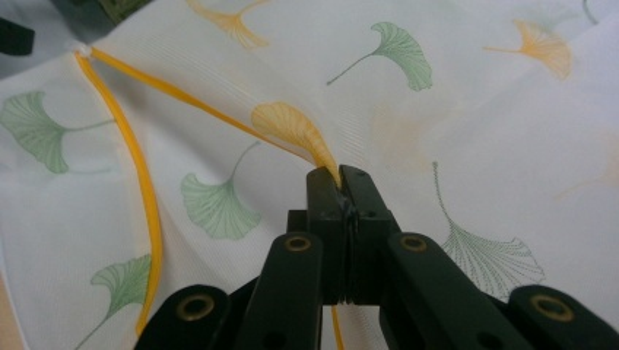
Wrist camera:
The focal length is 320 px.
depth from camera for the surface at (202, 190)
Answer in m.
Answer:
Its depth is about 0.187 meters.
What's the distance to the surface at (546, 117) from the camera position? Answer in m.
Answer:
Looks like 0.191 meters.
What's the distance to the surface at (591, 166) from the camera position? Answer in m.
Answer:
0.176 meters.
